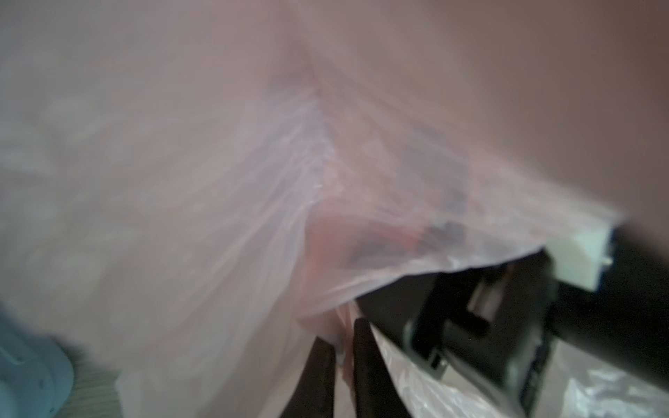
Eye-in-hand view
**How much distance separates the camera from the point at x=359, y=331? [inches] Number only.**
3.3

**hey which is further back, the point at x=86, y=367 or the point at x=359, y=365**
point at x=86, y=367

**Please identify which of the point at x=383, y=388 and the point at x=339, y=344 is nearest the camera.**
point at x=383, y=388

**How far apart, point to point, are the point at x=86, y=367 and the point at x=339, y=344? [inches] Number only.**
7.6

**Need depth of the point at x=361, y=342 from the camera. [inches] Number only.**
3.1

